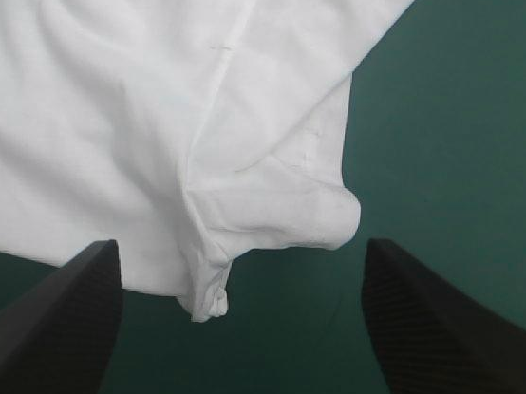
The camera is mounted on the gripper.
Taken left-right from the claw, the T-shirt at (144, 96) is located 5.0 cm to the left.
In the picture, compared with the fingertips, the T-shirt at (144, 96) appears higher.
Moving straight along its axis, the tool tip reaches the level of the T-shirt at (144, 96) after 14.7 cm.
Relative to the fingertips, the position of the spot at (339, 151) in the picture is higher.
